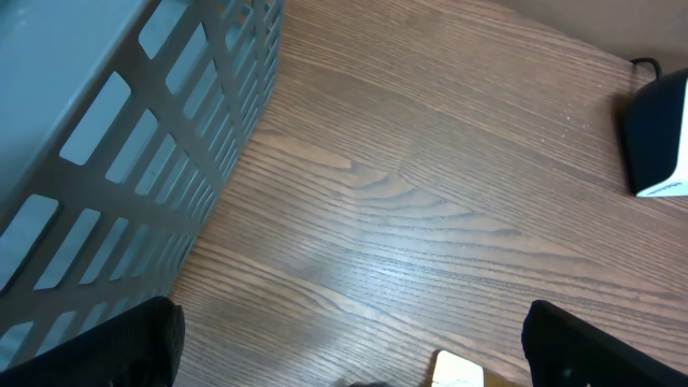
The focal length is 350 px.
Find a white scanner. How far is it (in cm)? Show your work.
Location: (658, 140)
Opposite edges: (653, 81), (653, 197)
Span in the image = 197 - 81 = 116 px
True span ≈ 12.1 cm
Distance = focal length * true span / span in the image = 350 * 12.1 / 116 = 36.5 cm
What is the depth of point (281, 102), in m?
0.35
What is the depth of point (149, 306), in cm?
8.3
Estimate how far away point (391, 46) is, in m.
0.38
